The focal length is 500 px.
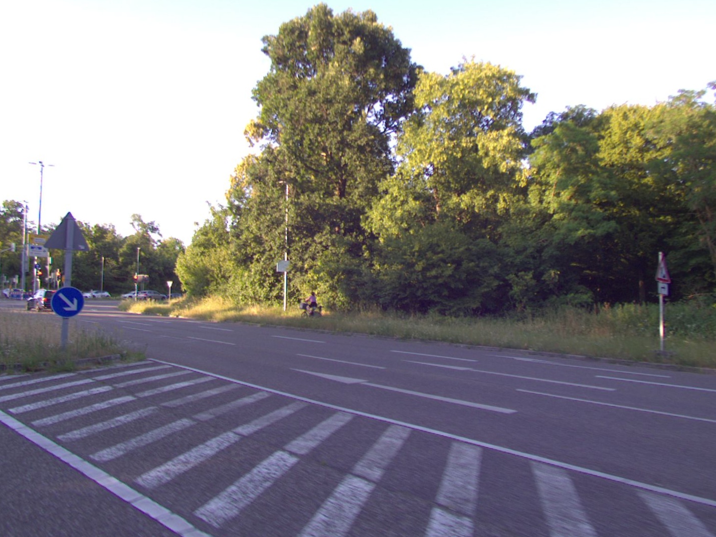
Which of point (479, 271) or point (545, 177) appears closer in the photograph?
point (479, 271)

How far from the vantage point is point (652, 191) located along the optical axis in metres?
29.2

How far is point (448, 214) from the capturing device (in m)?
30.2

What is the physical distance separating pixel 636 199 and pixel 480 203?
9.34 m

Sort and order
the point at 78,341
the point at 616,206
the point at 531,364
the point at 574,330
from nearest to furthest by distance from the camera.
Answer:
1. the point at 78,341
2. the point at 531,364
3. the point at 574,330
4. the point at 616,206

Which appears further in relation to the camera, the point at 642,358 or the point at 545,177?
the point at 545,177

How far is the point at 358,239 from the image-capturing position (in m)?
35.0

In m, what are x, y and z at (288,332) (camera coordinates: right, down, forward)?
(-3.27, 2.93, 23.46)

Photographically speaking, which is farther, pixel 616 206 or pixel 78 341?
pixel 616 206

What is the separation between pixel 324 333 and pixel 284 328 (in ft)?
10.8

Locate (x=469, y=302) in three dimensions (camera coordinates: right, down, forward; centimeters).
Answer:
(578, 172, 2591)

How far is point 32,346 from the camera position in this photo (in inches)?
380

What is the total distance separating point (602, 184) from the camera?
25433mm

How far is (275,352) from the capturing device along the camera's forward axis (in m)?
13.5

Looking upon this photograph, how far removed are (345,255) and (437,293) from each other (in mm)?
6851

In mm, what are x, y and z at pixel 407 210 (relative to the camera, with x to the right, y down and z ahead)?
(2955, -3295, 29600)

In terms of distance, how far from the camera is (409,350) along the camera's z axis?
1590cm

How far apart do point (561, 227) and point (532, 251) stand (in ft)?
5.88

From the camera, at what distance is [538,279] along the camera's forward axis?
27.0 metres

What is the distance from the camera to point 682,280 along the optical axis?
27.9 metres

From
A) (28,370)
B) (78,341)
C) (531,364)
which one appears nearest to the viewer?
(28,370)

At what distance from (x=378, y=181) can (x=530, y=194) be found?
405 inches

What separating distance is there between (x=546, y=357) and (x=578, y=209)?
43.4 ft
